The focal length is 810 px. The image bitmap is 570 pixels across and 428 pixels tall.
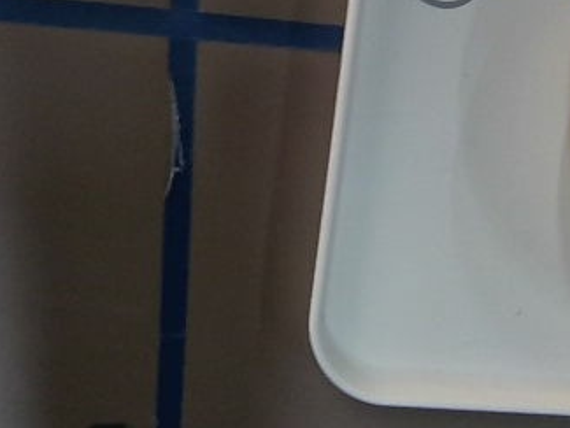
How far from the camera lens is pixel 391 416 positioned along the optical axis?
1.182 feet

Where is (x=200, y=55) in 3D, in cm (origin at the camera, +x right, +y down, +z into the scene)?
(-3.2, -6.1, 30.9)

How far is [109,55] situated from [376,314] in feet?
0.494

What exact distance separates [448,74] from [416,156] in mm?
35

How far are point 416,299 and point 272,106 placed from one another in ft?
0.333

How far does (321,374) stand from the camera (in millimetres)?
352

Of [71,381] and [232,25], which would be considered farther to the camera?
[71,381]

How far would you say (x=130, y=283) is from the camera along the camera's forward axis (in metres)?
0.332

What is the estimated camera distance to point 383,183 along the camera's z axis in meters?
0.326

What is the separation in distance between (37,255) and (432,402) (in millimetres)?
173

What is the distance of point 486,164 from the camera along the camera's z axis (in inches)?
12.90

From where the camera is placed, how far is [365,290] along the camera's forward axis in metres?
0.338

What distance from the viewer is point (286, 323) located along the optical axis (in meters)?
0.343

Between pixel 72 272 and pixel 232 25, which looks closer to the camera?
pixel 232 25

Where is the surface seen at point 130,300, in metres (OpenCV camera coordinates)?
(-0.062, 0.035, 0.334)

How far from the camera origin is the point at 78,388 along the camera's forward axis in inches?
13.49

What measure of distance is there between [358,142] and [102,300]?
0.397 ft

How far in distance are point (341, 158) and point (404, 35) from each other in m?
0.054

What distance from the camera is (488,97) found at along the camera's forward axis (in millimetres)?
320

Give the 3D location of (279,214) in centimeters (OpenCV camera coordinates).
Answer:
(-0.2, 0.0, 32.9)
